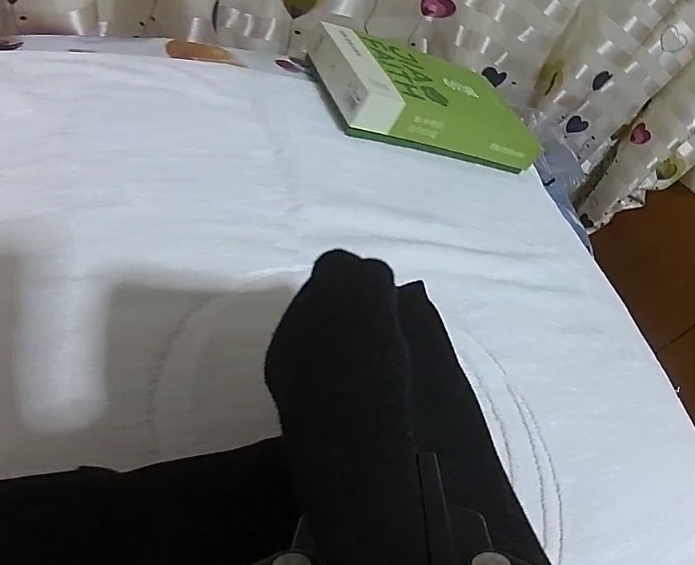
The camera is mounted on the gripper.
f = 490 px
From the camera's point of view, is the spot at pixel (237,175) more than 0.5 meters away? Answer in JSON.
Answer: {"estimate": false}
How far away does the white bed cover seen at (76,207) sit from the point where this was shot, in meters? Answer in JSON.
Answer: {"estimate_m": 0.241}
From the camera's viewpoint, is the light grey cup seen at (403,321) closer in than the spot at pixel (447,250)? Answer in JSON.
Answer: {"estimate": null}
